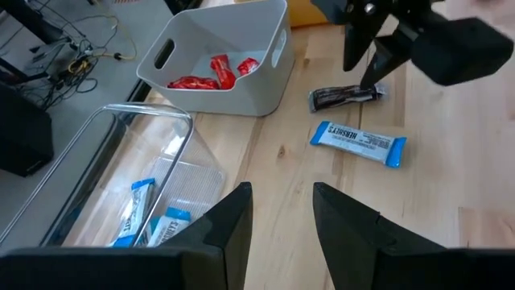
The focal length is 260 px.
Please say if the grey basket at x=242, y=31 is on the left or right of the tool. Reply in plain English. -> Relative to the gripper, the grey basket at x=242, y=31 is on the left.
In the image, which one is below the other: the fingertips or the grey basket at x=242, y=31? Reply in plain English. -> In the image, the fingertips are below the grey basket at x=242, y=31.
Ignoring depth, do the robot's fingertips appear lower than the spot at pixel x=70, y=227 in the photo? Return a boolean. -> False.
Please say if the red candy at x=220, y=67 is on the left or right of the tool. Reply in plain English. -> Relative to the gripper, the red candy at x=220, y=67 is on the left.
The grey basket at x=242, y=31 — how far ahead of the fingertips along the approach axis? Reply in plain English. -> In the pointing direction, the distance still to close between the jaws and the grey basket at x=242, y=31 is 0.331 metres.
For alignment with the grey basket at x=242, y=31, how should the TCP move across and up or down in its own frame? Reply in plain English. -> The alignment correction needed for the grey basket at x=242, y=31 in the tool frame is 0.037 metres left and 0.086 metres up.
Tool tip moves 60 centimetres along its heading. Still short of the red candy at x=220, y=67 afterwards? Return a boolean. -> False
